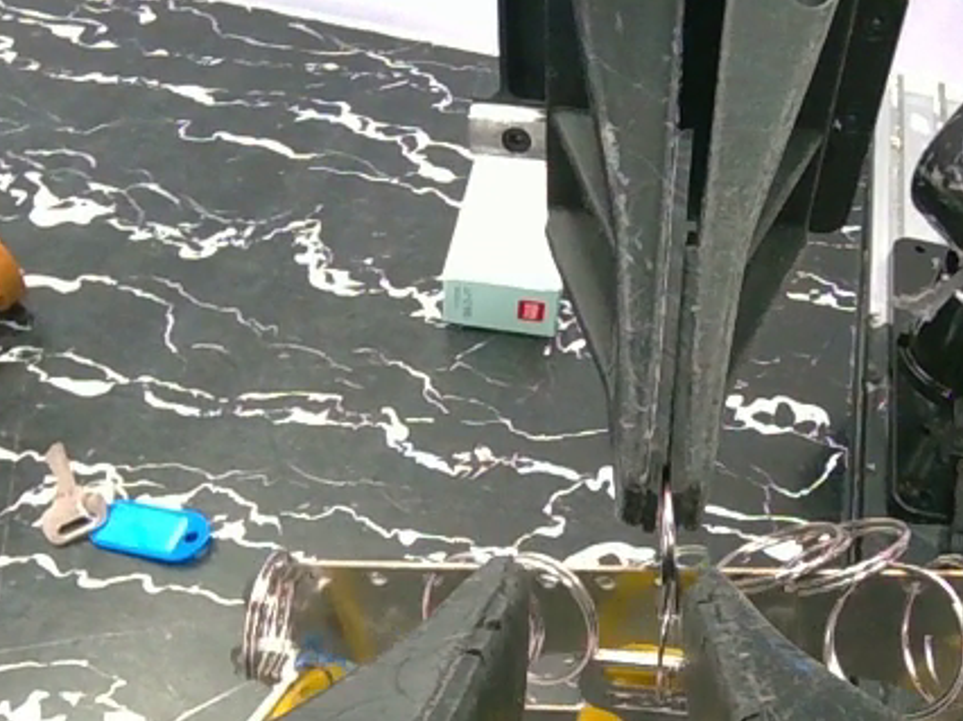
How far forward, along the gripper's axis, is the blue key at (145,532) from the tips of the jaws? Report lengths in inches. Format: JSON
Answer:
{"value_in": 5.5}
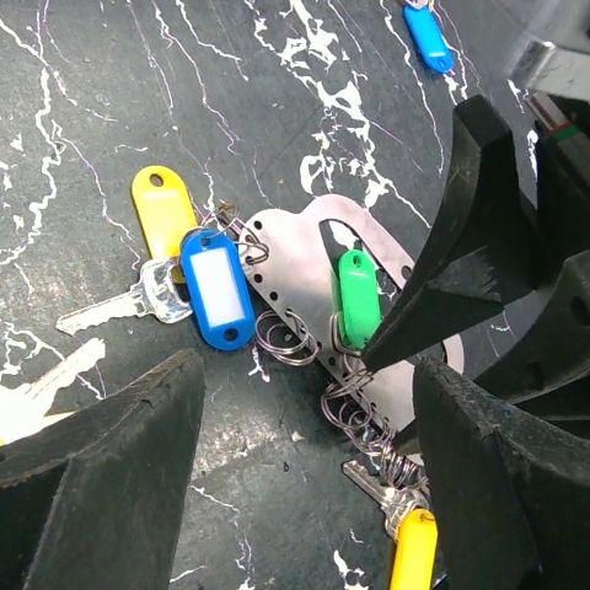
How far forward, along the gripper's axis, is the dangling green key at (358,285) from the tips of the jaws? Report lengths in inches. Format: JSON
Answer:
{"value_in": 3.3}
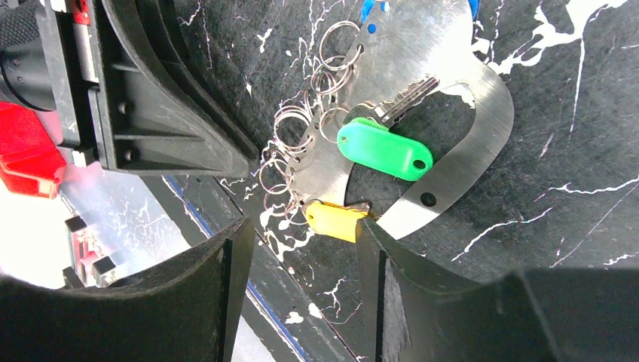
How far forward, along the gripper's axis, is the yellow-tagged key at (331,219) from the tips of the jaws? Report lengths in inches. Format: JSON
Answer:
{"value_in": 1.2}
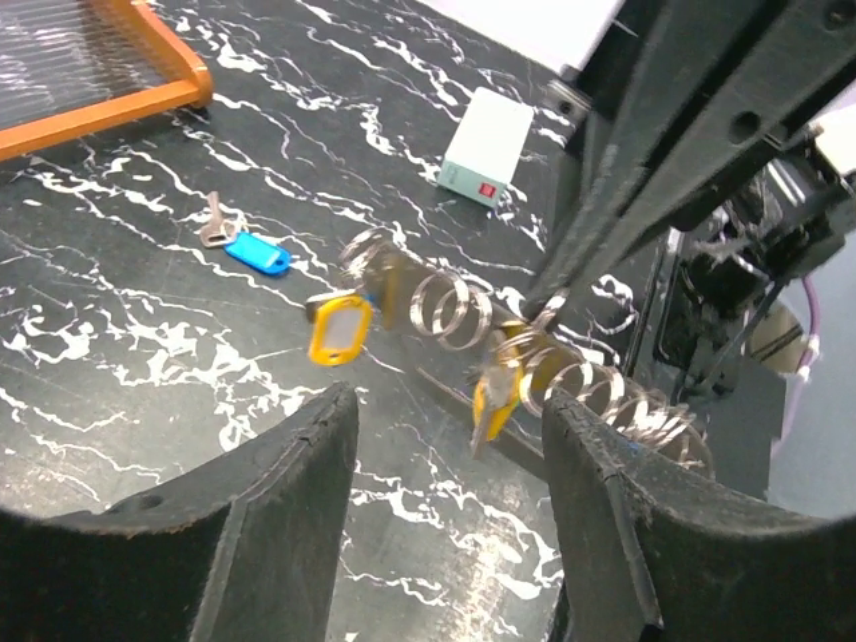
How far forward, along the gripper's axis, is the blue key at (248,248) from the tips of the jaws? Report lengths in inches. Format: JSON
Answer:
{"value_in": 8.5}
